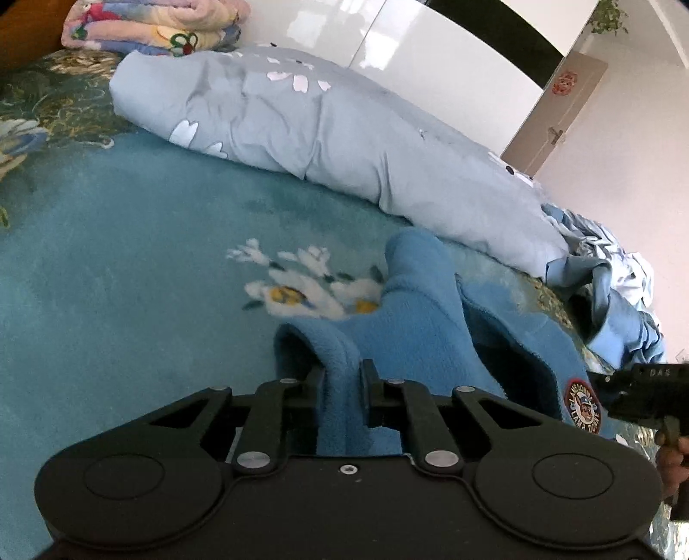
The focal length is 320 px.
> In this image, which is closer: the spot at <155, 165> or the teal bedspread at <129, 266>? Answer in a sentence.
The nearer one is the teal bedspread at <129, 266>.
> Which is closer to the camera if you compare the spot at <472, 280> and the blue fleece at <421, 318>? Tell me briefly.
Closer: the blue fleece at <421, 318>
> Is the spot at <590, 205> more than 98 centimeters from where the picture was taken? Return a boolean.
true
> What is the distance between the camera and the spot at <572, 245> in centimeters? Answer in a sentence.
The spot at <572, 245> sits about 56.3 centimeters away.
